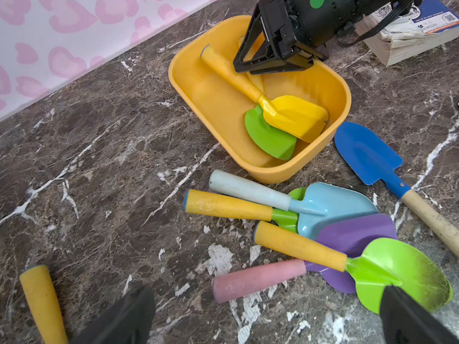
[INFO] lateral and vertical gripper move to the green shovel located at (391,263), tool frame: 12.5 cm to the right and 10.9 cm down.
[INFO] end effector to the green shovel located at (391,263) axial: 11.2 cm.
